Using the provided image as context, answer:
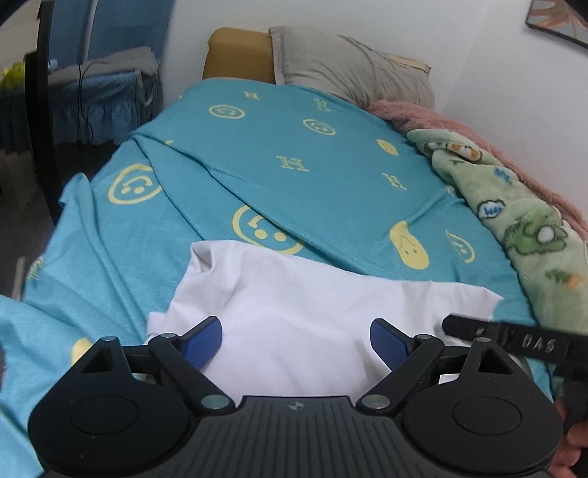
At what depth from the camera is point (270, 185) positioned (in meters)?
0.33

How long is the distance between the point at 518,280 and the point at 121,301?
1.977 ft

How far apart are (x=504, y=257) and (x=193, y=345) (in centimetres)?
57.9

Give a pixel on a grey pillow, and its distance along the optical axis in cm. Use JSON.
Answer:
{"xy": [348, 66], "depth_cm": 75.3}

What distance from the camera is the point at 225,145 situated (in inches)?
14.69

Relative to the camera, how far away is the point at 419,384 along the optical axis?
70 mm

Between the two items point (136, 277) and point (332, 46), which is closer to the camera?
point (136, 277)

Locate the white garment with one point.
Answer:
(294, 316)

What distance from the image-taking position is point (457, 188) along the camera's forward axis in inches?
22.39

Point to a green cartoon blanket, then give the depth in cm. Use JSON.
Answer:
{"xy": [515, 205], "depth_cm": 46.6}

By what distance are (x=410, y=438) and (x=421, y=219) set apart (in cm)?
41.4

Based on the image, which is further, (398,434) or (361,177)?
(361,177)

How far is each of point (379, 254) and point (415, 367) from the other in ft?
0.74

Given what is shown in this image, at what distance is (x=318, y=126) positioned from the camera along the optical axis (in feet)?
1.81

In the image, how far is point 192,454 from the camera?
0.04 m

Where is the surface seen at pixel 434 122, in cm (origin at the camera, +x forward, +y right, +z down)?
(66.9, 40.9, -39.8)

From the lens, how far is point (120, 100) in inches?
22.91

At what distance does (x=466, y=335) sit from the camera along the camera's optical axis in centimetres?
15.6

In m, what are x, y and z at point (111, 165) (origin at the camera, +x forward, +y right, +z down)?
(0.306, -0.261, -0.128)

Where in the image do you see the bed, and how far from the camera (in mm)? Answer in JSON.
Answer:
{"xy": [330, 192], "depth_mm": 363}

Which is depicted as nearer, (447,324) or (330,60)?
(447,324)
